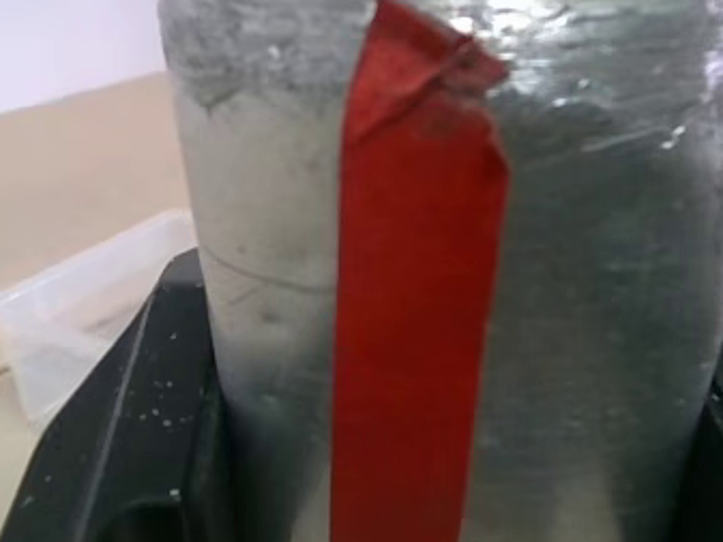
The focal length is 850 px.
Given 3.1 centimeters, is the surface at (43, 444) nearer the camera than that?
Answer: No
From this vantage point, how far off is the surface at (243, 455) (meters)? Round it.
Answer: Roughly 0.07 meters
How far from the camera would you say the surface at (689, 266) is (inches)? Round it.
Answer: Roughly 2 inches
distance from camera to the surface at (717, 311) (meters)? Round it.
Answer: Roughly 0.06 meters
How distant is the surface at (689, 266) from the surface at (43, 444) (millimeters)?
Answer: Roughly 49 millimeters
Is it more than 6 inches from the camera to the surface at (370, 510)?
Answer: No
